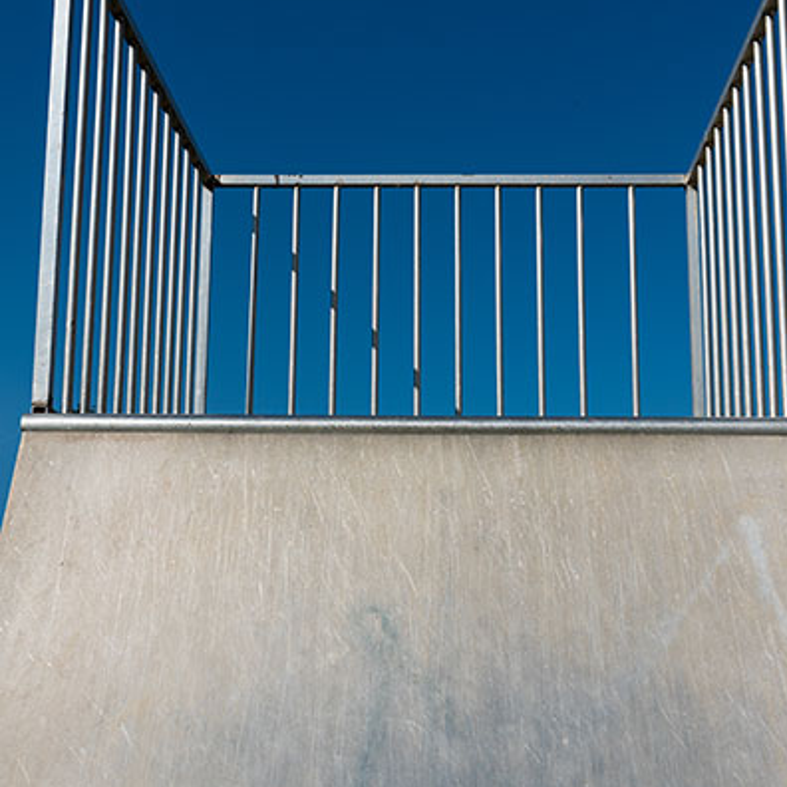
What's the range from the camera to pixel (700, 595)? 2.98 m.
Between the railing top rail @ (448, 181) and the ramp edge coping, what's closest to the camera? The ramp edge coping.
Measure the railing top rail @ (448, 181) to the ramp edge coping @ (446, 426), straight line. 1.61 m.
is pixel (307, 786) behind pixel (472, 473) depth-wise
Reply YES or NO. NO.
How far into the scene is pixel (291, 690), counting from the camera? 2.82 m.
